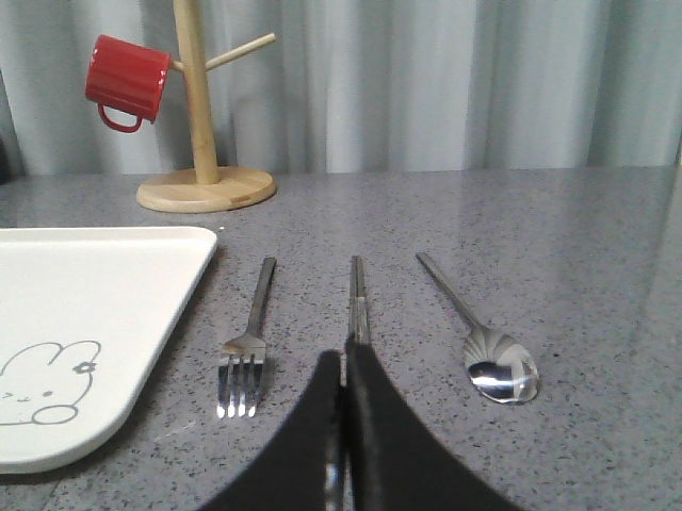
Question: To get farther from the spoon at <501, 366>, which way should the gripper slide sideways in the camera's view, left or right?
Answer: left

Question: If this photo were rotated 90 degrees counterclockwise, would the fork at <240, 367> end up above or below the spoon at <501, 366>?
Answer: below

